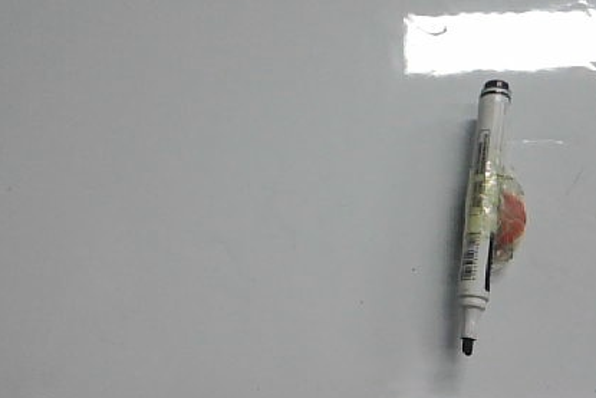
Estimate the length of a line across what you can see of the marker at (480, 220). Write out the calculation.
Physical span ~ 13.3 cm
Edges: (467, 355), (494, 81)
Apparent span = sqrt((494 - 467)**2 + (355 - 81)**2) = 275 px
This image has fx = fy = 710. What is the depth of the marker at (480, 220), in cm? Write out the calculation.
Depth = focal length * physical span / apparent span = 710 * 13.3 / 275 = 34.3 cm
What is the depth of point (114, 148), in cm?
36.1
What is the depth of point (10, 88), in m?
0.369
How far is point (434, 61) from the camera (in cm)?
37.2
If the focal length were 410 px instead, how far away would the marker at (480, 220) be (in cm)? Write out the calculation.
Depth = focal length * physical span / apparent span = 410 * 13.3 / 275 = 19.8 cm
